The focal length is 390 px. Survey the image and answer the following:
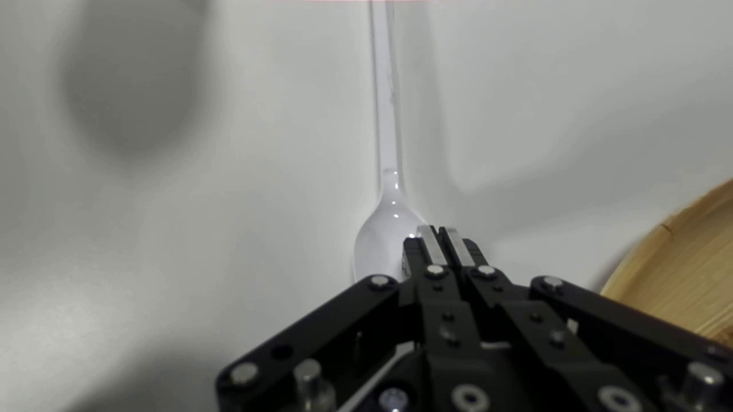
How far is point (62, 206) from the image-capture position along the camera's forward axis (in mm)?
207

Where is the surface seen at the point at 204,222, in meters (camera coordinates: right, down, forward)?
(-0.079, 0.008, 0.197)

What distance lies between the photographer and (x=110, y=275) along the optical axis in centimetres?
20.9

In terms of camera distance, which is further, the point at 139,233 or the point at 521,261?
the point at 139,233

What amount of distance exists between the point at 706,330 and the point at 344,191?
17.0 cm

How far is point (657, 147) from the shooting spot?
16.5cm

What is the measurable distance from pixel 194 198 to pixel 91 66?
81mm

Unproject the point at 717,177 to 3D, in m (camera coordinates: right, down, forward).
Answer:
(0.149, -0.012, 0.163)

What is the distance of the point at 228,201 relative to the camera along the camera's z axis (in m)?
0.194

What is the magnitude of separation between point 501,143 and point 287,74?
10.1 centimetres

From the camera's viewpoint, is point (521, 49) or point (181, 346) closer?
point (521, 49)

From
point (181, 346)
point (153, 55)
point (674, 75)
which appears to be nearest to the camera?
point (674, 75)

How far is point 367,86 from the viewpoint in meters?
0.177

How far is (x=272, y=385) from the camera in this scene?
79 mm

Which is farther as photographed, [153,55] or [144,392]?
[144,392]

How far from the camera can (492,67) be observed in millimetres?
169

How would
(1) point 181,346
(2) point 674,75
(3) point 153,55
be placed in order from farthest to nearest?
(1) point 181,346
(3) point 153,55
(2) point 674,75

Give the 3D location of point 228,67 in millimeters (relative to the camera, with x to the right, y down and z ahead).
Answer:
(-62, -65, 184)

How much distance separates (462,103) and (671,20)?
86 millimetres

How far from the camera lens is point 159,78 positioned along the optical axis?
189 millimetres

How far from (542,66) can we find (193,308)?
204 mm

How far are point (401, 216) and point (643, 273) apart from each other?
10.0 cm

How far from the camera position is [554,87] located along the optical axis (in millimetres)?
166
